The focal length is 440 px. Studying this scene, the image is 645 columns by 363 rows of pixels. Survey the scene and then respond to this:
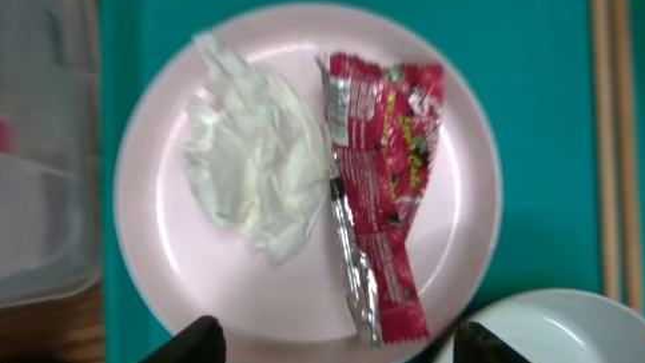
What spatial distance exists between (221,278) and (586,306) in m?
0.171

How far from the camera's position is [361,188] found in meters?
0.201

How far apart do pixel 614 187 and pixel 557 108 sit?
0.051 m

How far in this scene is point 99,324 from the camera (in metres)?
0.229

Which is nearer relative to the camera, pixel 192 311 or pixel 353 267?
pixel 353 267

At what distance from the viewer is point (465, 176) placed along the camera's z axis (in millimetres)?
216

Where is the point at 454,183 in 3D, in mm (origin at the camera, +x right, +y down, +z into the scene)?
(67, 1, 218)

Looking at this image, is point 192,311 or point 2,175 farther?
point 192,311

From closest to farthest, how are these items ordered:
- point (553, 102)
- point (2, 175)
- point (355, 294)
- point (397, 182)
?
point (2, 175) < point (355, 294) < point (397, 182) < point (553, 102)

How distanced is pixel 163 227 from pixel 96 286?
51mm

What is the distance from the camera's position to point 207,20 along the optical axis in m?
0.245

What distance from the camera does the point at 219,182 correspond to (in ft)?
0.698

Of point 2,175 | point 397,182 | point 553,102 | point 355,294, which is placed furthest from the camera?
point 553,102

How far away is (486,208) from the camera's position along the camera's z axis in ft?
0.679

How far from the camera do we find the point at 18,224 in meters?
0.163

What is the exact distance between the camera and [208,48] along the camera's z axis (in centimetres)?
20.3

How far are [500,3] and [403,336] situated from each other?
0.187 meters

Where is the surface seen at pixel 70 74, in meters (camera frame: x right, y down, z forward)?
(-0.122, -0.052, 0.214)

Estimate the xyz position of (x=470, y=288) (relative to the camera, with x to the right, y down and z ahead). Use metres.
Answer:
(0.070, 0.050, 0.200)

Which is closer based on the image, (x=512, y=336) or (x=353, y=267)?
(x=353, y=267)

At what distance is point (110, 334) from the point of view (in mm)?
214

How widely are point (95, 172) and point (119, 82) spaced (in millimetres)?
49

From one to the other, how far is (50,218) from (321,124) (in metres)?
0.122
